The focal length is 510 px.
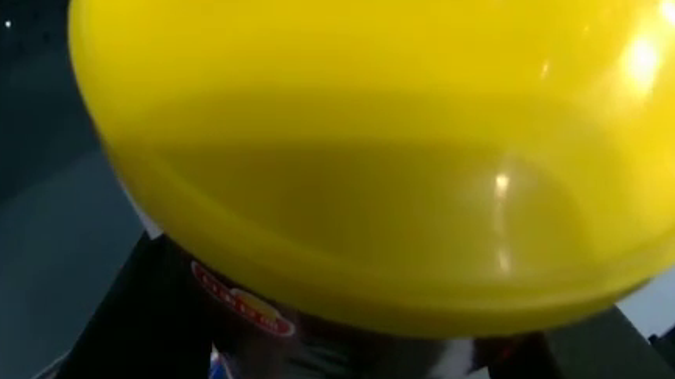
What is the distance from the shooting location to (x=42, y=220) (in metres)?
0.343

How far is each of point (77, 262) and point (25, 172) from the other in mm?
98

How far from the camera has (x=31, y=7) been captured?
1.436 feet

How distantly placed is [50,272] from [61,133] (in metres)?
0.130

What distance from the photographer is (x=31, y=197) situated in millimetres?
355

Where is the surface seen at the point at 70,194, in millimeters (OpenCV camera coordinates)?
(-193, 3, 359)

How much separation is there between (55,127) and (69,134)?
0.054 ft

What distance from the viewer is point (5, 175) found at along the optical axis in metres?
0.365

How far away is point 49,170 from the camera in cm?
37.1

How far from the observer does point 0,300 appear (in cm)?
30.5

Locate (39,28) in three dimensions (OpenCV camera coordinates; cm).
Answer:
(-27.5, -14.9, 45.2)

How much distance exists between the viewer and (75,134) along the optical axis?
1.297 feet

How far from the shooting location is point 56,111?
1.348 feet

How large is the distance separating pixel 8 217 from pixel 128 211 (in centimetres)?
8.4
